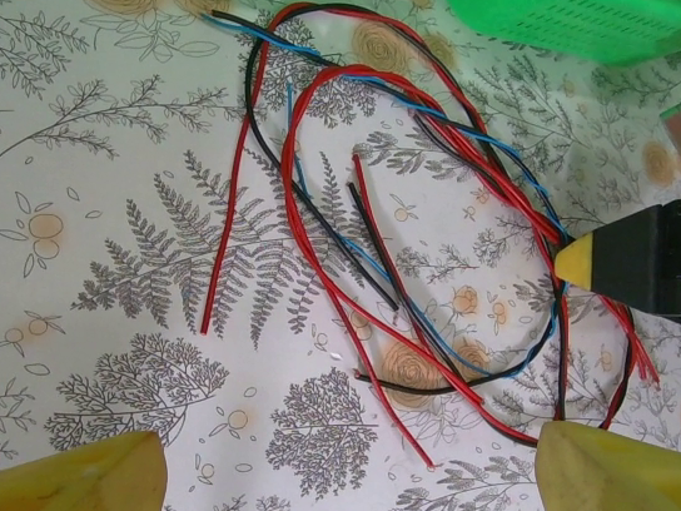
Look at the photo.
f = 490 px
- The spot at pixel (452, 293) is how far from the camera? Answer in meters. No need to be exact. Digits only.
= 0.29
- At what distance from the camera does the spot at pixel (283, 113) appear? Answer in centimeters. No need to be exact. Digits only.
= 27
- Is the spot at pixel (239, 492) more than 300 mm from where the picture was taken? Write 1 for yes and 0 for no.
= 0
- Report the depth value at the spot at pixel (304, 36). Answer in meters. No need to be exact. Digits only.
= 0.28
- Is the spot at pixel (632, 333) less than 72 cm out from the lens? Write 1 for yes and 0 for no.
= 1
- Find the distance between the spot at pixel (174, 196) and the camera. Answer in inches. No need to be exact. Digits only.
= 9
